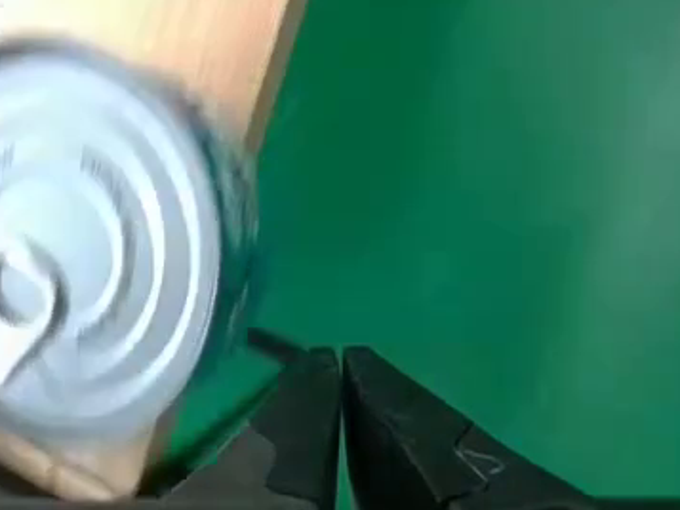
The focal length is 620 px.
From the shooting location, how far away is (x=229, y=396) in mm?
312

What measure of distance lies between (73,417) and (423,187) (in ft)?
0.624

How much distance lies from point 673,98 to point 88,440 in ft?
0.798

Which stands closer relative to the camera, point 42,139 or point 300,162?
point 42,139

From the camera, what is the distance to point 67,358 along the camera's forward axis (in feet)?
0.402

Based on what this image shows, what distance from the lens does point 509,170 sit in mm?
269

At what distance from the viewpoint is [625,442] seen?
0.271 meters

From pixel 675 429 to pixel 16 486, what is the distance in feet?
1.104

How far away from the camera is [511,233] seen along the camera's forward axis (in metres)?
0.272

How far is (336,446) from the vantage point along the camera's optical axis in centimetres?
7.1

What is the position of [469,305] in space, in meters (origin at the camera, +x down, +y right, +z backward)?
(0.022, 0.056, -0.280)

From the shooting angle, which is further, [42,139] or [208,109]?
[208,109]

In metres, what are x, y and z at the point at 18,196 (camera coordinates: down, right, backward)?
(-0.012, -0.067, -0.122)

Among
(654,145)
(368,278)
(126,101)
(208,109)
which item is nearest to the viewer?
(126,101)

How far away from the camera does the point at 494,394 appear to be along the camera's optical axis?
28.1 cm

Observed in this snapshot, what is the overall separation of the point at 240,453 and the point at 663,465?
0.259 meters

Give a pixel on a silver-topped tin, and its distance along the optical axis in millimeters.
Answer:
(60, 259), 121 millimeters

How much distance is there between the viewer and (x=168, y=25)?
14.1 centimetres
